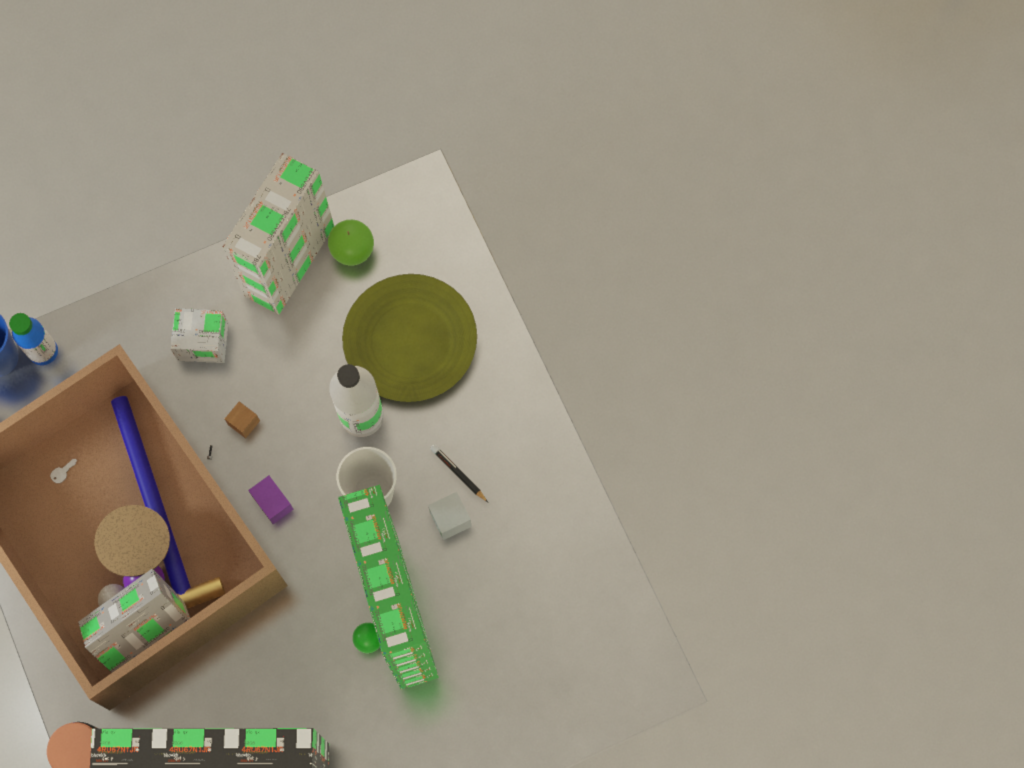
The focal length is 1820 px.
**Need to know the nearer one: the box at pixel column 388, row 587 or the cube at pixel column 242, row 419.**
The box is closer.

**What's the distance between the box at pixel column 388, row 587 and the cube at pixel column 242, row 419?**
Straight line: 1.6 ft.

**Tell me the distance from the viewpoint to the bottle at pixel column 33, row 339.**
About 8.5 ft from the camera.

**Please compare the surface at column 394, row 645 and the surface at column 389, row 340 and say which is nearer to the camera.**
It's the surface at column 394, row 645.

